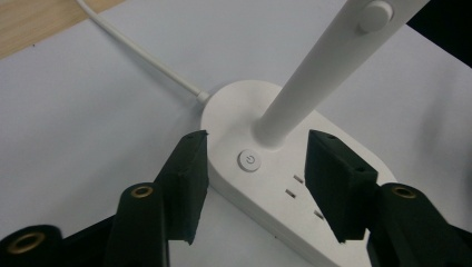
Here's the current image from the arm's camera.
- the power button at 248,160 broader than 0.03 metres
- No.
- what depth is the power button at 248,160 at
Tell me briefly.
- The power button at 248,160 lies at roughly 6.5 inches from the camera.
